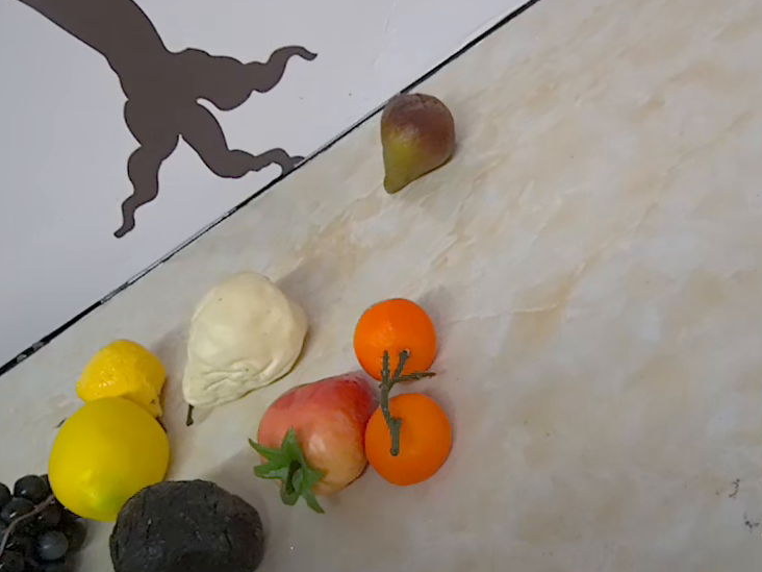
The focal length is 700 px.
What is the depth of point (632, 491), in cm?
29.0
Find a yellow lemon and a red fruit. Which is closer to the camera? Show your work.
Yellow lemon: pixel (113, 451), depth ≈ 42.8 cm
Red fruit: pixel (307, 443), depth ≈ 34.1 cm
Depths: 34.1 < 42.8
Closer to the camera: red fruit
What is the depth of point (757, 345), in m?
0.293
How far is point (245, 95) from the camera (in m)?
0.594
